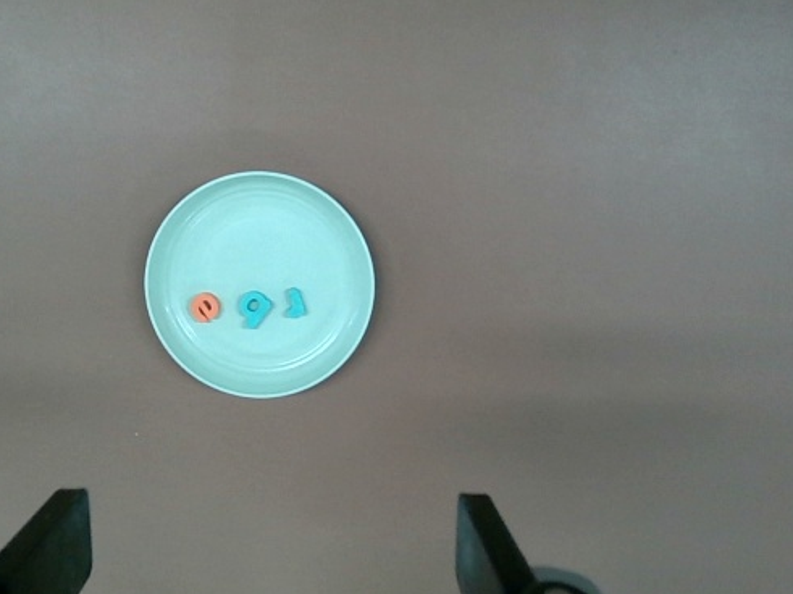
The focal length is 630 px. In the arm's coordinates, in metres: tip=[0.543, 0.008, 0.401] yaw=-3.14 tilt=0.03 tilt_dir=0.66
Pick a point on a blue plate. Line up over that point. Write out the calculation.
Blue plate: pixel (264, 244)
Spot straight below the gripper: (315, 286)
Error right in the image ~ -0.046 m
Error up in the image ~ 0.037 m
Image right, in the arm's axes = (cos(yaw), sin(yaw)) = (cos(-3.14), sin(-3.14)) = (-1.000, -0.002)
Image up, in the arm's axes = (-sin(yaw), cos(yaw)) = (0.002, -1.000)
Move = error right * image right + error up * image up = -0.046 * (-1.000, -0.002) + 0.037 * (0.002, -1.000) = (0.046, -0.037) m
New position = tip + move = (0.543, 0.008) + (0.046, -0.037) = (0.589, -0.029) m
Length of the move = sqrt(0.046**2 + (-0.037)**2) = 0.059 m
Lined up already (within 0.02 m)? 0.059 >= 0.02, so no
